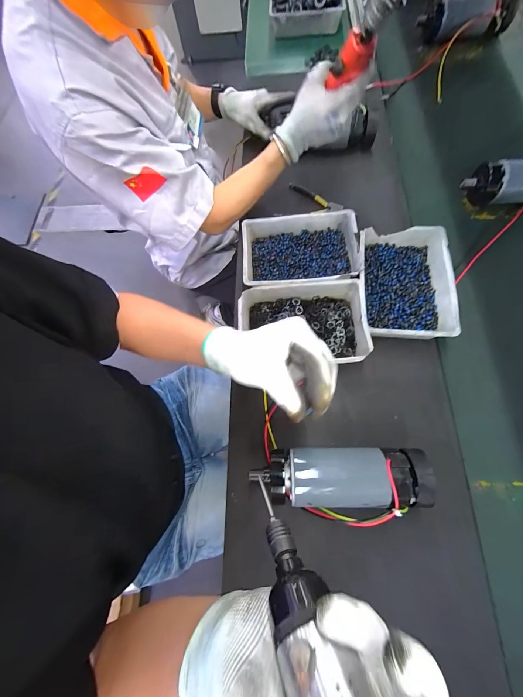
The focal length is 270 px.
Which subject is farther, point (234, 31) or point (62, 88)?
point (234, 31)

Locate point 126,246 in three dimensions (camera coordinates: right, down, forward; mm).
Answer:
(-838, -632, 1653)

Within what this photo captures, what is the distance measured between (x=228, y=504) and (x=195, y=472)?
0.603ft

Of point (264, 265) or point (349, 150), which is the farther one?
point (349, 150)

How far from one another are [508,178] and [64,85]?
727mm

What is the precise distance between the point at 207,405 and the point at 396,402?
14.49 inches

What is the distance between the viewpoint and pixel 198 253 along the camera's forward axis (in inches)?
25.75

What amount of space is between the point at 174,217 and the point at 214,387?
345mm

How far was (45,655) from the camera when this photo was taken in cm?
21.0

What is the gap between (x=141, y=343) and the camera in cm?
38.0

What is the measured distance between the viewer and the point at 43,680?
0.674 ft

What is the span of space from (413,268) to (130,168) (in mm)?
494

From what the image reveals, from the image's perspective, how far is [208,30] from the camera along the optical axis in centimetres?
188.1

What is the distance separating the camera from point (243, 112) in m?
0.57

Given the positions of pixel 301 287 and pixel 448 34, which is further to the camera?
pixel 448 34

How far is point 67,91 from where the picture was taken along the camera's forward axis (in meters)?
0.33

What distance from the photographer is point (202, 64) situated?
2022 millimetres

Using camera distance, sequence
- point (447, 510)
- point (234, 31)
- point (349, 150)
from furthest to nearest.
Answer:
1. point (234, 31)
2. point (349, 150)
3. point (447, 510)

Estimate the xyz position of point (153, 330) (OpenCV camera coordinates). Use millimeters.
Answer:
(-143, -23, 354)

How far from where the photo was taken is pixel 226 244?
732 millimetres

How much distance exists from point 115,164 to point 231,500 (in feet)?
1.71

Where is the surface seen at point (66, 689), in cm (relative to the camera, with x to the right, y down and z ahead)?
(-16.2, 28.3, 22.2)

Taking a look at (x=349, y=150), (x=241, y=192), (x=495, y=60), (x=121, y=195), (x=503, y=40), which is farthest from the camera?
(x=503, y=40)
